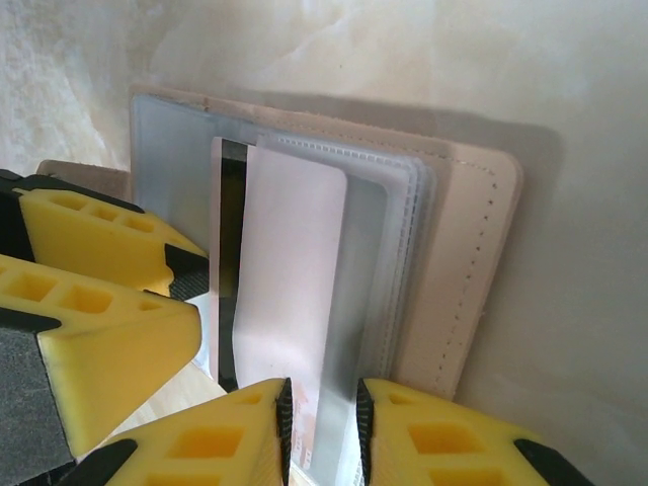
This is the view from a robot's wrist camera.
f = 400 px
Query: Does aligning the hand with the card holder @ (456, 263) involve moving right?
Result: yes
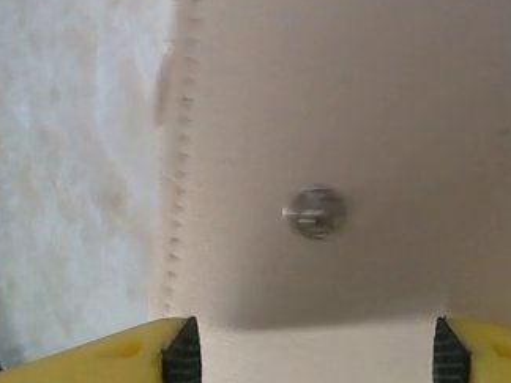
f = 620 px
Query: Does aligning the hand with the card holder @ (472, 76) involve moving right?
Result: yes
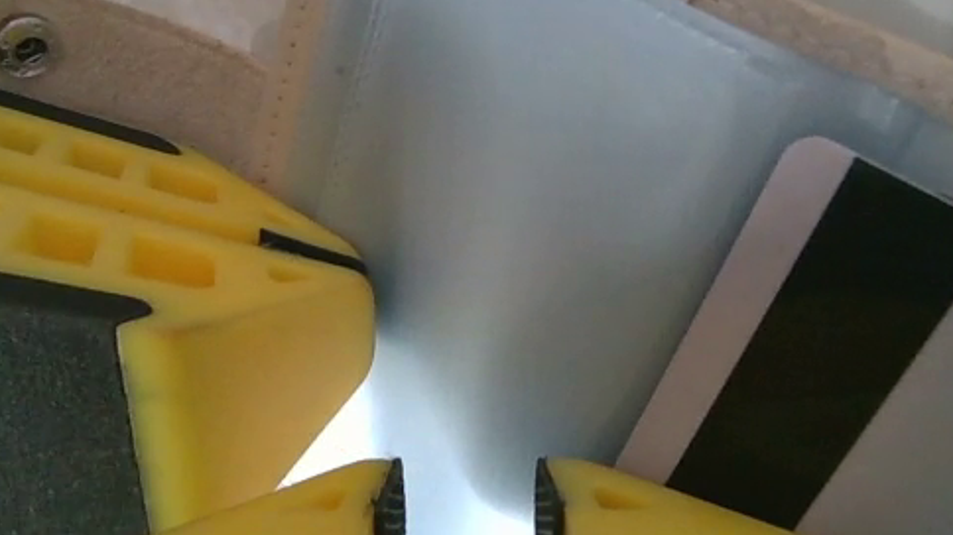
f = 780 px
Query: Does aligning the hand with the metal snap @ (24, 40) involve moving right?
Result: no
